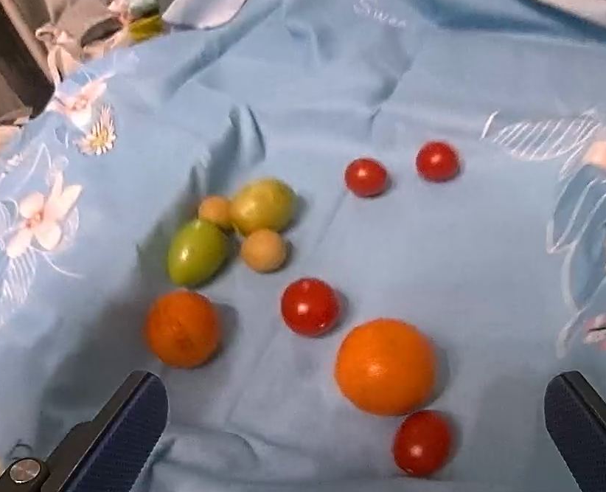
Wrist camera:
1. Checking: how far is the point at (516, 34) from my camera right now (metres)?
approximately 0.476m
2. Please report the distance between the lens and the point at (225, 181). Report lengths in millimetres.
approximately 334mm
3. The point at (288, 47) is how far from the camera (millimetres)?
approximately 491mm
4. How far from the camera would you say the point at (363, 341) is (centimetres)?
approximately 19.4cm
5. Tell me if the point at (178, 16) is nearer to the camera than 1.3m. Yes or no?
yes
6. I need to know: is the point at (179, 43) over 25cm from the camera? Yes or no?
yes
